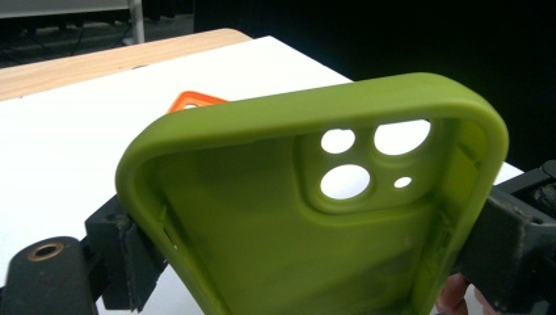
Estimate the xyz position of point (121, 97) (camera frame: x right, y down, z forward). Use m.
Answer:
(-0.172, -0.066, 0.310)

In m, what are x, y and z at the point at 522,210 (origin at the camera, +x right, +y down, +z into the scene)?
(0.056, 0.012, 0.065)

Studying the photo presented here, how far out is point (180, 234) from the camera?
7.7cm

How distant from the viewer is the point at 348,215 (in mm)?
82

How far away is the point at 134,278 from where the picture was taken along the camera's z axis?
0.227 feet

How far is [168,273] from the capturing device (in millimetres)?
193

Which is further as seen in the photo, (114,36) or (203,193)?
(114,36)

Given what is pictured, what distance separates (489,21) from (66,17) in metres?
2.022

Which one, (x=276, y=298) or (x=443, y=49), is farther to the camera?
(x=443, y=49)

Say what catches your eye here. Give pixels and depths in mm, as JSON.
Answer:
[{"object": "case", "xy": [315, 217], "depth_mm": 80}]

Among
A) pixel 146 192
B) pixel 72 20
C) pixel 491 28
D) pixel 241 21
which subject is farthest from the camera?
pixel 72 20

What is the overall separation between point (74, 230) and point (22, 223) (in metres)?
0.033

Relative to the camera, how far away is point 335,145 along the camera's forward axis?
338mm

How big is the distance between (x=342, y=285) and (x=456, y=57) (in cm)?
82.4

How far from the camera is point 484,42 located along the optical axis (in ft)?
2.202

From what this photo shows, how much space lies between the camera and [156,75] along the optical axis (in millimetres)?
354

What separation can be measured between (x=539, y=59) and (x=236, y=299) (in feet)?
2.657

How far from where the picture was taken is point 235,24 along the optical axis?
1.410m
